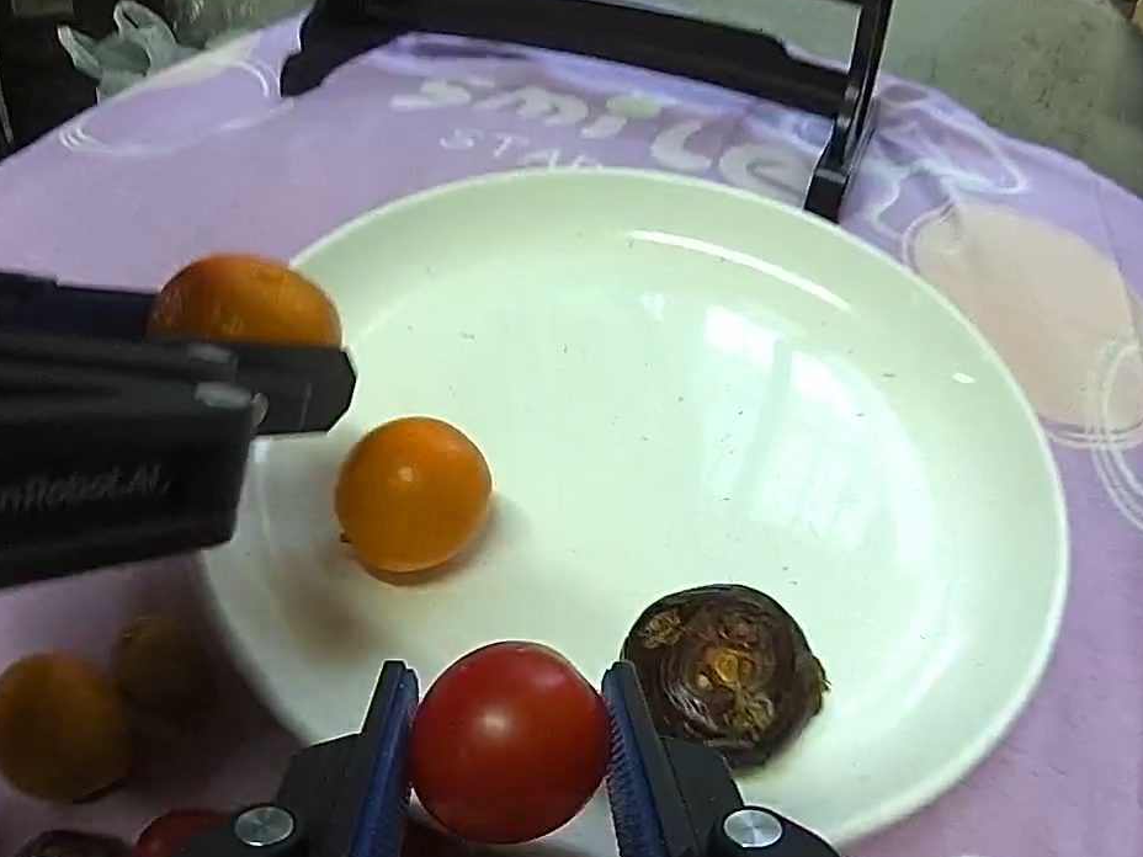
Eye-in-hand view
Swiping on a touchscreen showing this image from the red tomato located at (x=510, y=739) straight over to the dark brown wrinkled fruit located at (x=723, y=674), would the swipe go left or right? right
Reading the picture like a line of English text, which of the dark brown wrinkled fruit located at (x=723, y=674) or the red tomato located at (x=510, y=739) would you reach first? the red tomato
